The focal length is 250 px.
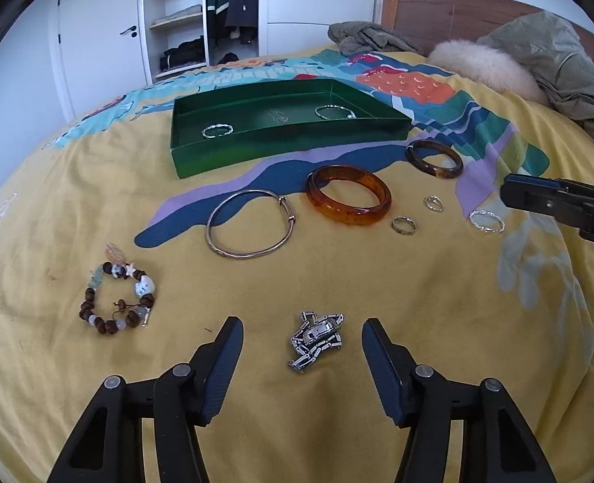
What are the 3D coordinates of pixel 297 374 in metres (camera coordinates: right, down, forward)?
(0.000, 0.070, 0.118)

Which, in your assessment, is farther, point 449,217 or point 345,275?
point 449,217

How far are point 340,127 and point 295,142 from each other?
5.5cm

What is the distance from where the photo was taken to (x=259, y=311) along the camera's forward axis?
14.2 centimetres

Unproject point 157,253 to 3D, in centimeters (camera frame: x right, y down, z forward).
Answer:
(-10.7, 0.8, 17.0)

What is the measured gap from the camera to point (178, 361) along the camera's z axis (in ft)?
0.390

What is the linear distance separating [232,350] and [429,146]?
0.330 meters

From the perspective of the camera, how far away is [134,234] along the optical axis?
0.594ft

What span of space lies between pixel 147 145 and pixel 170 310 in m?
0.261

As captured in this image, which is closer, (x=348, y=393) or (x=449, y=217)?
(x=348, y=393)

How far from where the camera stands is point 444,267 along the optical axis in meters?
0.157

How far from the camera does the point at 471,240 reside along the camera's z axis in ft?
0.572

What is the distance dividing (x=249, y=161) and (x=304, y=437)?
0.237m

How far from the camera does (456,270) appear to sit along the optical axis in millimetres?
155

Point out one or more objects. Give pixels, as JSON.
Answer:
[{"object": "silver link chain", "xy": [317, 341]}, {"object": "grey garment", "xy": [366, 38]}, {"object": "twisted silver ring", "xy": [487, 221]}, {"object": "fur pillow", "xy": [483, 68]}, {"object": "olive jacket", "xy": [555, 50]}, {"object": "amber bangle", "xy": [350, 201]}]

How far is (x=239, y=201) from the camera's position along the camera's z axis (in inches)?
7.95

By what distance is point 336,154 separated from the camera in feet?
0.846

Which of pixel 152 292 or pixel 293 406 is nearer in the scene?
pixel 293 406
